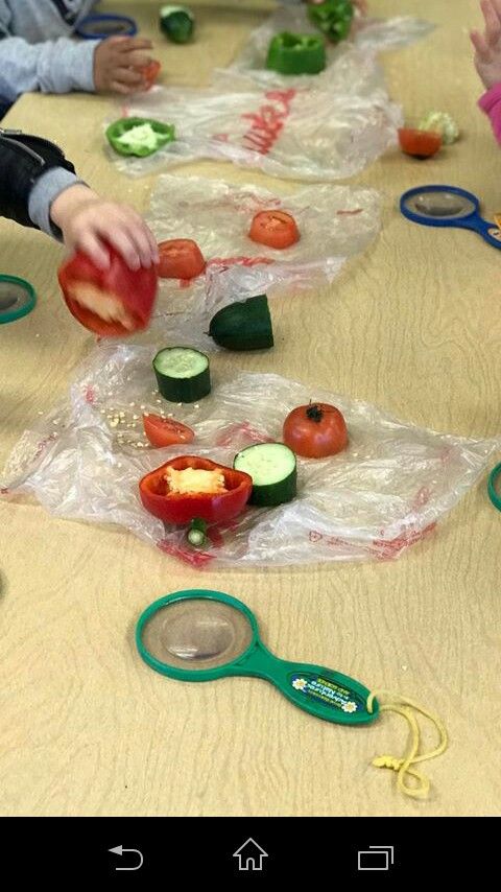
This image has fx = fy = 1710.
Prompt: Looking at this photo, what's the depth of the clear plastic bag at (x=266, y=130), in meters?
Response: 1.93m

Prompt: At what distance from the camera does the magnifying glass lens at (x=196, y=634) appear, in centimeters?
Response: 124cm

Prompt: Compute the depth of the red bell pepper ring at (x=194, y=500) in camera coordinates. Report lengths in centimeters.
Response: 130cm

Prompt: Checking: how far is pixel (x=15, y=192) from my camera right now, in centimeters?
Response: 158cm

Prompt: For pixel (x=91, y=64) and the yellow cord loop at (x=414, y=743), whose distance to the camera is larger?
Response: pixel (x=91, y=64)

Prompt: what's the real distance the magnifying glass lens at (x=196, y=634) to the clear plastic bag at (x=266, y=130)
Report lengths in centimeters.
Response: 85cm

